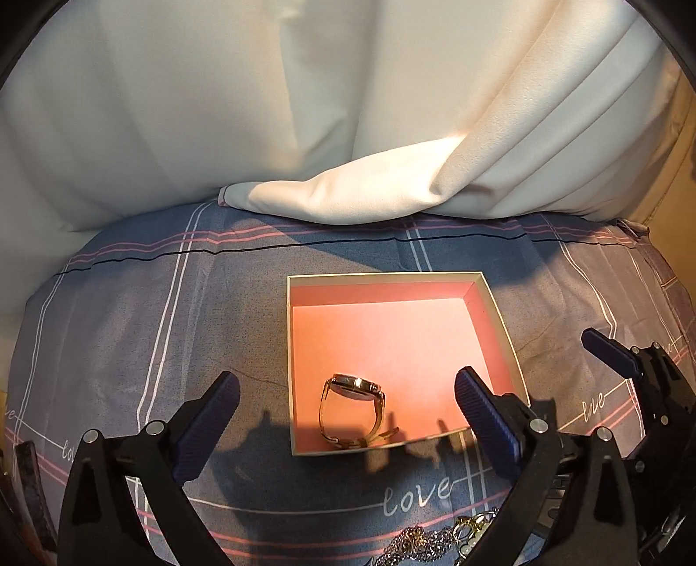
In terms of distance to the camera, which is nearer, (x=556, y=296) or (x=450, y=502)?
(x=450, y=502)

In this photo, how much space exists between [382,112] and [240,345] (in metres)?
0.277

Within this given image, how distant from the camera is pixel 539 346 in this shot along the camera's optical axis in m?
0.258

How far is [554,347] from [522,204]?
0.185 m

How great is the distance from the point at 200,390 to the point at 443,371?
0.236 metres

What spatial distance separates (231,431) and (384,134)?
32.9 cm

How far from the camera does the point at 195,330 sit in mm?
253

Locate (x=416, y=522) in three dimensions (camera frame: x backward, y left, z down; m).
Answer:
(-0.151, -0.057, 0.196)

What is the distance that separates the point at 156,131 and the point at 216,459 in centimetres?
33.3

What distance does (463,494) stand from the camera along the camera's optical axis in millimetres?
167

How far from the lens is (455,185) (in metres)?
0.191

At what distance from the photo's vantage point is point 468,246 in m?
0.344

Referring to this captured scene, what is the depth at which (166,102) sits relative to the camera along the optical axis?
0.580 ft

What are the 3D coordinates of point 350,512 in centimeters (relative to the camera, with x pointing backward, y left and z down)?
(-15.5, -0.2, 18.0)

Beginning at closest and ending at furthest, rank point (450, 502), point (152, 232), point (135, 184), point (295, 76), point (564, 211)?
point (450, 502)
point (295, 76)
point (135, 184)
point (152, 232)
point (564, 211)

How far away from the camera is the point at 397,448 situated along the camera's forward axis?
0.642 feet

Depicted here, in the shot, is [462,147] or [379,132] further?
[379,132]

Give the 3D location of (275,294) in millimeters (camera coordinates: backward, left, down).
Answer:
(-283, 78, 12)

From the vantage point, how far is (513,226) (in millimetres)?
381

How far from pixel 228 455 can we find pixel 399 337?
197 mm

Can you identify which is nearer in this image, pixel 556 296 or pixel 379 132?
pixel 379 132

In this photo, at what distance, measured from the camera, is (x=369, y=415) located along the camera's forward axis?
0.213 m

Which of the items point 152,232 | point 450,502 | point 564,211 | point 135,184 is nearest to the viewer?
point 450,502
